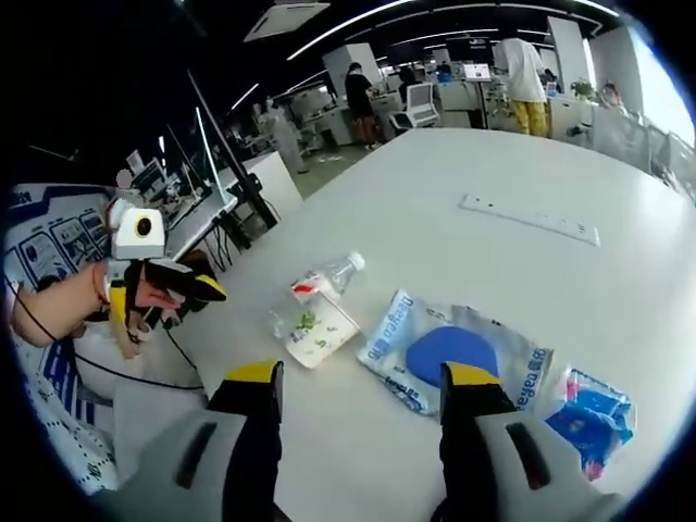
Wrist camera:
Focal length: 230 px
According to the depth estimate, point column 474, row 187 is 44.9 cm from the camera.
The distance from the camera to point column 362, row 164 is 74.7 cm.
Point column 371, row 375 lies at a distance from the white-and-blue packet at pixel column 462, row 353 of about 10.9 cm.
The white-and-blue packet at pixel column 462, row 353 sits 22.1 cm from the camera.
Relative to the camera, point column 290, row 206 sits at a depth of 203.2 cm.
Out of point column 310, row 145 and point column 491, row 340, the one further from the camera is point column 310, row 145.
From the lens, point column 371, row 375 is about 25.1 cm away.
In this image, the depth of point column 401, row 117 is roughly 238.7 cm.
